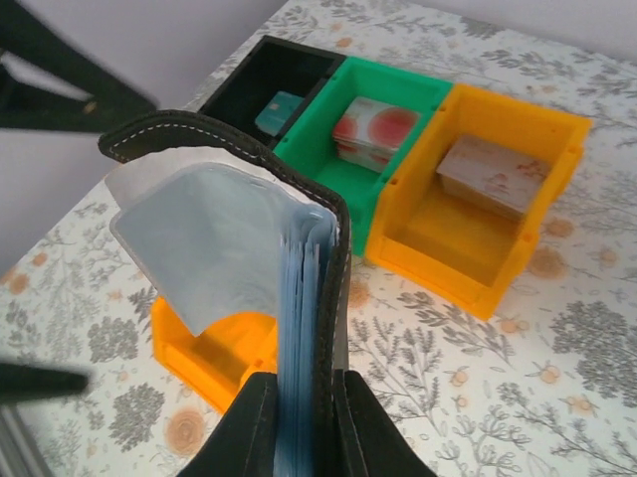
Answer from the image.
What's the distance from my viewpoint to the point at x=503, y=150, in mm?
Depth: 415 mm.

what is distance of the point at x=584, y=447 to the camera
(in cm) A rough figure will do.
It's roughly 32 cm from the lens.

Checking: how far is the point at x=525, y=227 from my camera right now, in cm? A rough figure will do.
I'd say 33 cm.

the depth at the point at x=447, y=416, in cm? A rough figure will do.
Looks like 35 cm.

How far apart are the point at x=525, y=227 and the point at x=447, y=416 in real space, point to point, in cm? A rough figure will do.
approx 16 cm

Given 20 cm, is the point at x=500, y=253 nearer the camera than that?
no

